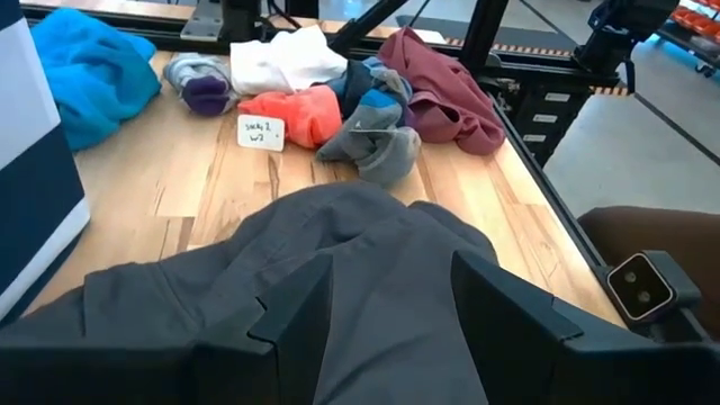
[request] The paper label at (261, 133): how wide in cm? Just the number.
[reply] 3.6
[request] Is the paper label at (261, 133) nearer the camera than the cloth at (371, 259), or is it the reverse?
[reply] cloth
[request] So how long's the paper label at (261, 133) in cm? Just the number.
[reply] 5.3
